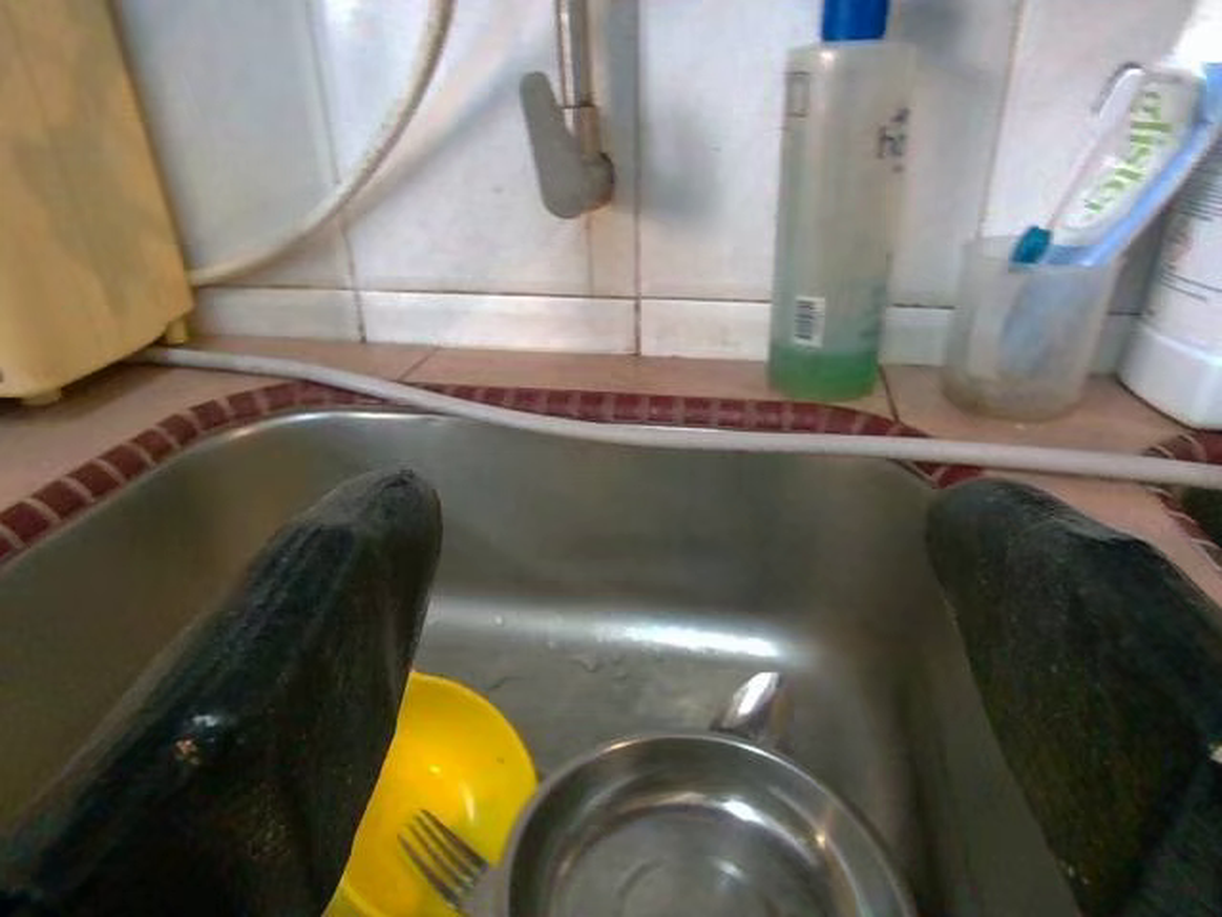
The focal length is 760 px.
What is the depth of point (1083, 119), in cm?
39.7
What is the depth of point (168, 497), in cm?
40.1
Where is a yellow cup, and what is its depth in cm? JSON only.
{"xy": [430, 784], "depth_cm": 34.9}
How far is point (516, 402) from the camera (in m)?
0.438
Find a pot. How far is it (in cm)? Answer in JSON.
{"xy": [709, 841], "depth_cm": 35.3}
